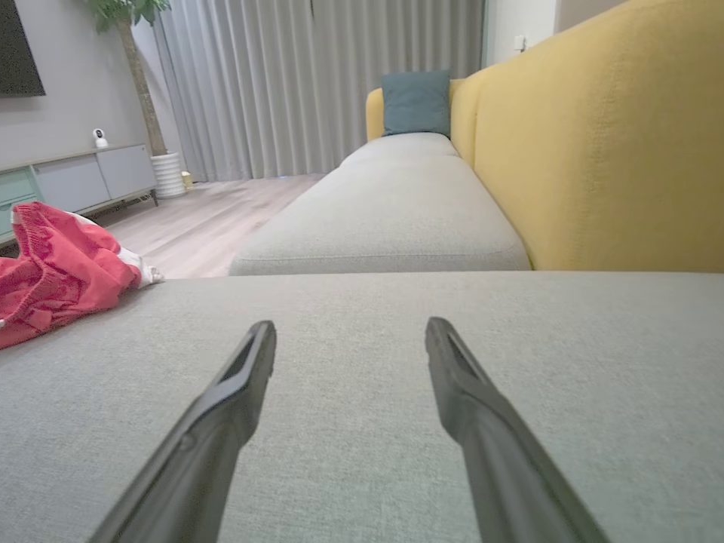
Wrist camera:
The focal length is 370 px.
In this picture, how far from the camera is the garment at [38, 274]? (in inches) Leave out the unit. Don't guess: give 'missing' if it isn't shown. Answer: 15.5
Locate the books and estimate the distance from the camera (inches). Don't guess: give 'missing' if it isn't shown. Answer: missing
